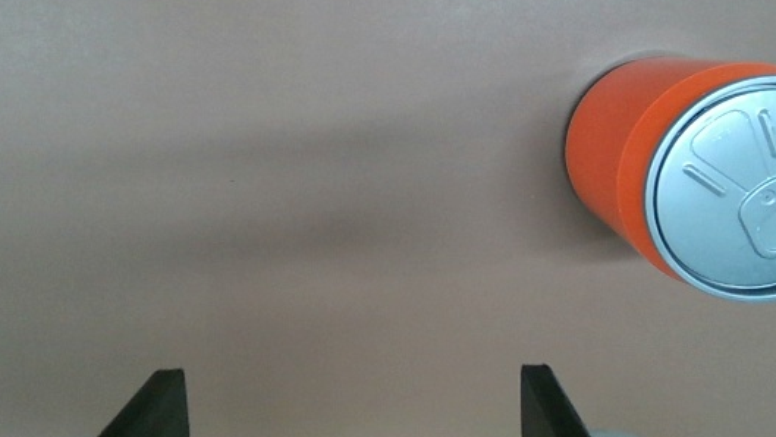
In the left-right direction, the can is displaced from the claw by 10 in to the right.
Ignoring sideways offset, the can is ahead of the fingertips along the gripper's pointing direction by 9 in.
